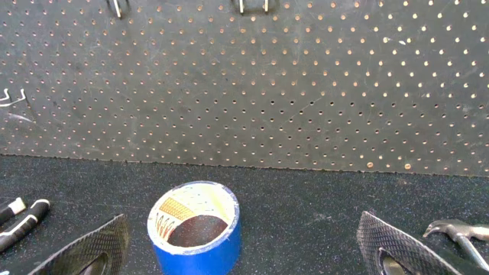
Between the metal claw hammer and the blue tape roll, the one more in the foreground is the blue tape roll.
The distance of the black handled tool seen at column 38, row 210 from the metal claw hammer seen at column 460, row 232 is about 19 inches.
